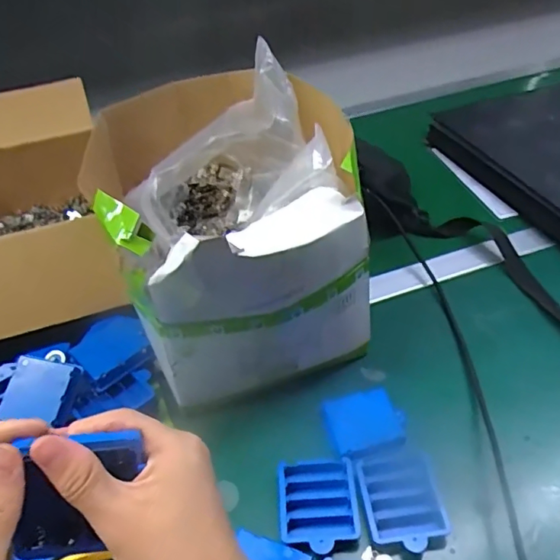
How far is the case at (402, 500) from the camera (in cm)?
45.7
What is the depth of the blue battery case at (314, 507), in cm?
45.6
